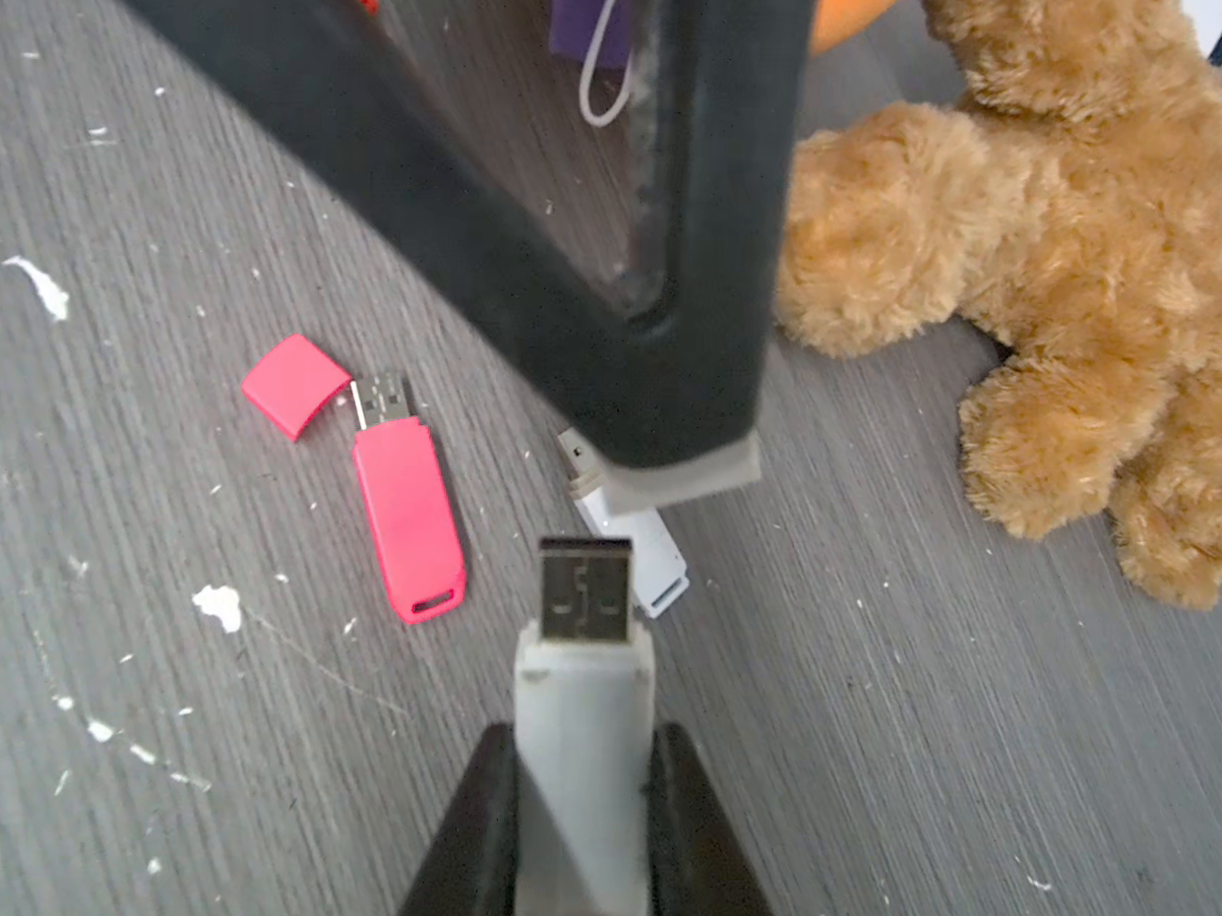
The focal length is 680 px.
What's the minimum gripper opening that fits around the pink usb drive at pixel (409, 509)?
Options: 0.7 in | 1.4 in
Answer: 0.7 in
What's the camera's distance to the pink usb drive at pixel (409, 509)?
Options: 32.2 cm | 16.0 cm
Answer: 16.0 cm
